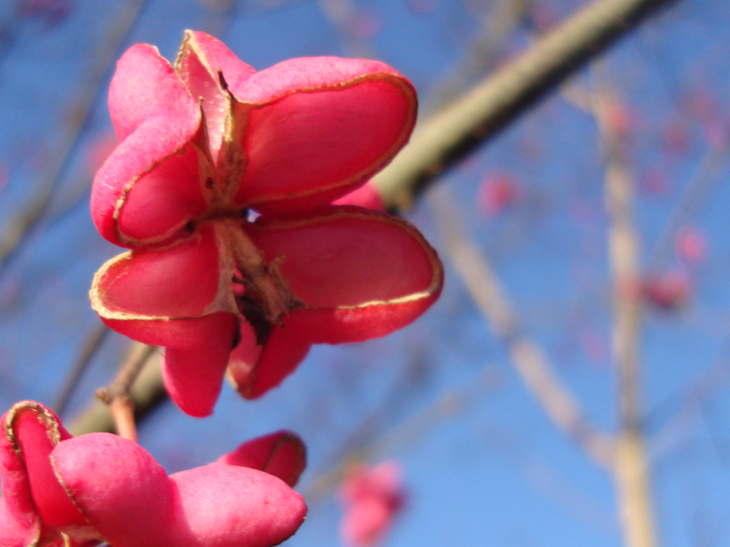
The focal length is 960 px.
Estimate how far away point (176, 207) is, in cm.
4.1
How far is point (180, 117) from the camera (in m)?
0.04
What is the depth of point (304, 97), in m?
0.04
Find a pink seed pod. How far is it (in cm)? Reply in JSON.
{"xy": [254, 212], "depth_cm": 4.4}
